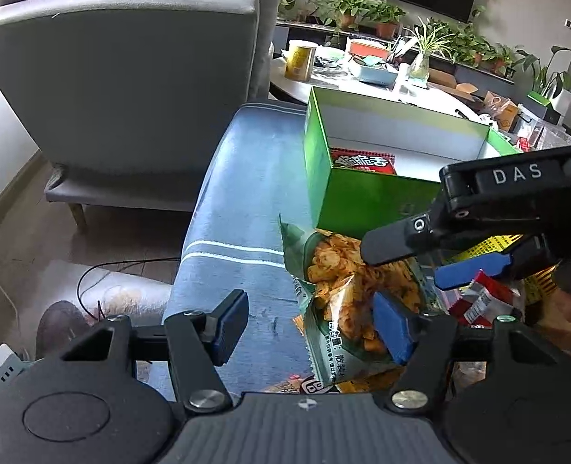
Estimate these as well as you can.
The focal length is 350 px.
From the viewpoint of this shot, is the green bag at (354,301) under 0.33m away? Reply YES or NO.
YES
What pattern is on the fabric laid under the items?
It has thin, pale stripes.
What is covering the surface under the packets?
A blue cloth covers it.
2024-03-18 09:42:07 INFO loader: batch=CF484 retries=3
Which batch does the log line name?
CF484
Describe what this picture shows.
A black gripper with grey-padded fingers is over some shiny packets beside an open green box, with potted plants in the background.
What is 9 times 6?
54
